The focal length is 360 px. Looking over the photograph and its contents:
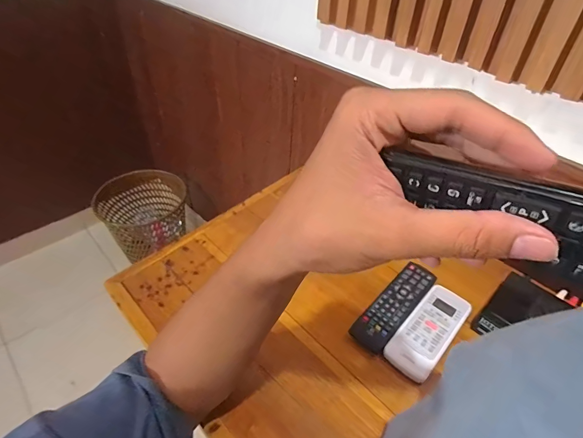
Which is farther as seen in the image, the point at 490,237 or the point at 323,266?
the point at 323,266

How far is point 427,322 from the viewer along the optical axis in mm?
441

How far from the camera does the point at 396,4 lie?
53.7 centimetres

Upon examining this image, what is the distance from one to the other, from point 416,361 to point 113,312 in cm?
128.0

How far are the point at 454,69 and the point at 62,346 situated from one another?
1489mm

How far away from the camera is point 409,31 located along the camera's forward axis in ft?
1.76

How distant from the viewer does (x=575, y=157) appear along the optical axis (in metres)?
0.46

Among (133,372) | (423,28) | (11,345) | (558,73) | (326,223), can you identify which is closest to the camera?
(326,223)

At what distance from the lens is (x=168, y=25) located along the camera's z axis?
1.20 meters

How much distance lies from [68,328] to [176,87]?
0.97m

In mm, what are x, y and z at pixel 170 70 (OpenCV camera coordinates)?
(-439, -537, 1293)

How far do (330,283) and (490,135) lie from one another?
384 millimetres

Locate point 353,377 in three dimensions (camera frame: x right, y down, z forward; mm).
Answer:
(72, 183, 413)

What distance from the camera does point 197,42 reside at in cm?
132.6

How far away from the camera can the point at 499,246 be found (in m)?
0.14

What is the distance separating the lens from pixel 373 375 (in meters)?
0.41

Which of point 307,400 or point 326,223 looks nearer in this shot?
point 326,223

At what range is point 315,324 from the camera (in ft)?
1.50

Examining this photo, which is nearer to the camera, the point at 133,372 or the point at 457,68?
the point at 133,372

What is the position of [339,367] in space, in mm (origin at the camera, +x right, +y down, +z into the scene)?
(57, 174, 421)

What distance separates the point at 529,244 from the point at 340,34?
0.60 metres

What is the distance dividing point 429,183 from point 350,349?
325mm

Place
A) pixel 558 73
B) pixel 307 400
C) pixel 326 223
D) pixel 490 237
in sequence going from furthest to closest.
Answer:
pixel 558 73, pixel 307 400, pixel 326 223, pixel 490 237
